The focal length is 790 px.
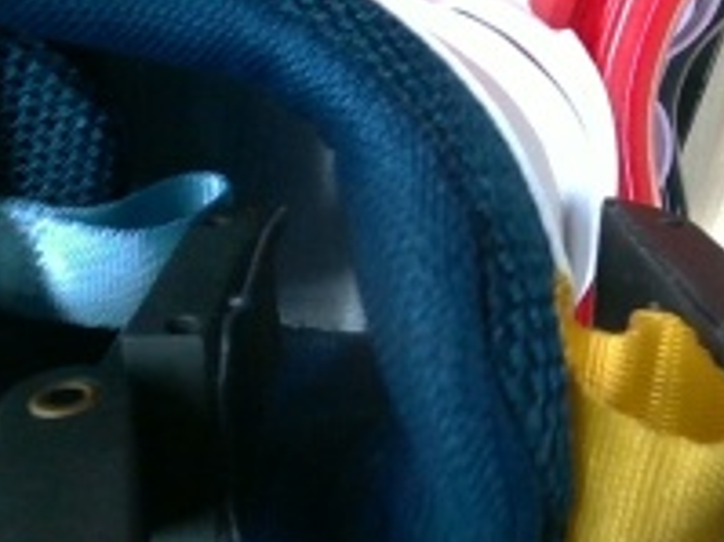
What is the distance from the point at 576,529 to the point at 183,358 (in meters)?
0.040

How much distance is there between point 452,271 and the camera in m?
0.073

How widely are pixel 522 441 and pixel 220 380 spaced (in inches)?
1.13

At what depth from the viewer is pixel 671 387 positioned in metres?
0.077

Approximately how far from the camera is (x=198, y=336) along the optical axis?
7.4 cm

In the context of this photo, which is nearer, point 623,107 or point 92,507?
point 92,507

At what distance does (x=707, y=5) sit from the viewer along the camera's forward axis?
0.278 metres

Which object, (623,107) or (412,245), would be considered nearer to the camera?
(412,245)

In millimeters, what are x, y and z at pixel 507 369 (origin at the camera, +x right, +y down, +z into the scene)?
(13, 9, 73)

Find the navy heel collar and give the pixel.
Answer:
(463, 227)

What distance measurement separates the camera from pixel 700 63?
41.2 cm

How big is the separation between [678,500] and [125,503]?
0.150 feet

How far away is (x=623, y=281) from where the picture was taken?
0.097 meters

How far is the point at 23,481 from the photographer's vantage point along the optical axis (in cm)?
6.1

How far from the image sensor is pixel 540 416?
73 millimetres

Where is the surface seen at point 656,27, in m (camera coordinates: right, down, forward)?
(0.055, -0.046, 0.145)

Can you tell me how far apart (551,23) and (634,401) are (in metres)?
0.095
